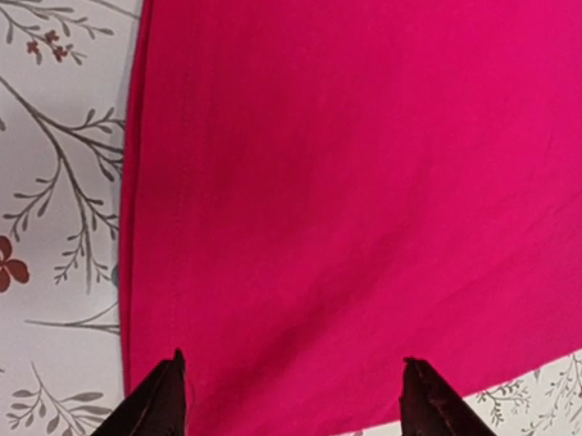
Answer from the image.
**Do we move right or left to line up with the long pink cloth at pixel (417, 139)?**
Right

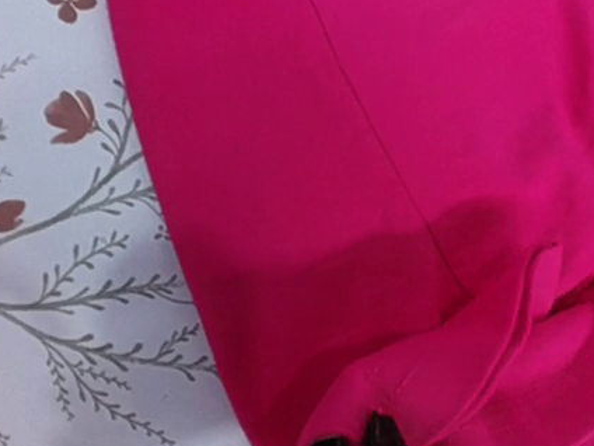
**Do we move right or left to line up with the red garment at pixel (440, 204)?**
Right

